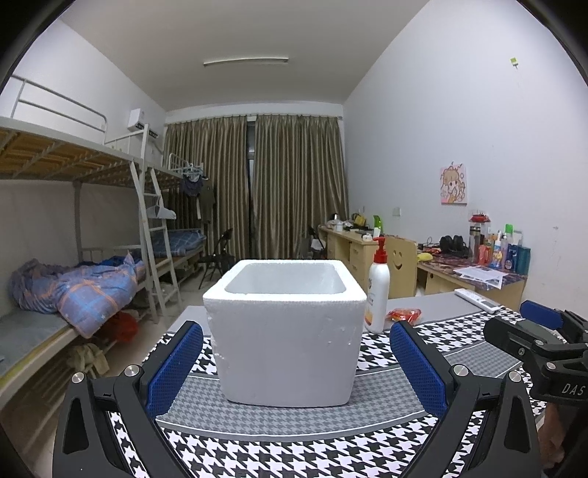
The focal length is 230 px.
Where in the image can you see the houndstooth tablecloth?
(294, 452)

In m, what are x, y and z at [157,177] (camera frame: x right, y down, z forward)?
(-1.693, -0.956, 2.277)

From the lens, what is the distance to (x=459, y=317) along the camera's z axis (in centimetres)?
45.9

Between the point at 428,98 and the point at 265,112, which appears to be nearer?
the point at 428,98

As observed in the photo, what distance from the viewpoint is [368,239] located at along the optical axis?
6.318 feet

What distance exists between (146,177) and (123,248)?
0.754 m

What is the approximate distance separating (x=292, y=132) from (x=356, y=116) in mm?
1165

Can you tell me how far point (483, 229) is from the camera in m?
1.048

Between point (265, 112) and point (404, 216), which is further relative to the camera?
point (265, 112)

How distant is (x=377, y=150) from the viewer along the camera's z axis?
258.3 centimetres

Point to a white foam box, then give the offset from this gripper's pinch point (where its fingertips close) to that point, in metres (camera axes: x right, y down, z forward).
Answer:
[287, 331], offset (-0.009, 0.043, 0.095)

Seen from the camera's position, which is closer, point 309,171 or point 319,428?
point 319,428

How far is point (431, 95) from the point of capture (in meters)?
1.331

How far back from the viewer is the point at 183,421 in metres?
0.203

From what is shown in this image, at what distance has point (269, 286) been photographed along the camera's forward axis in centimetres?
38.1

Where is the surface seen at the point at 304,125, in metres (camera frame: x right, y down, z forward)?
(0.147, -2.335, 3.595)

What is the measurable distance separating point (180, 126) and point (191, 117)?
0.867ft

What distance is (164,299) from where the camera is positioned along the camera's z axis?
1.688 m

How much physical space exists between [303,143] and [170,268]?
9.902ft
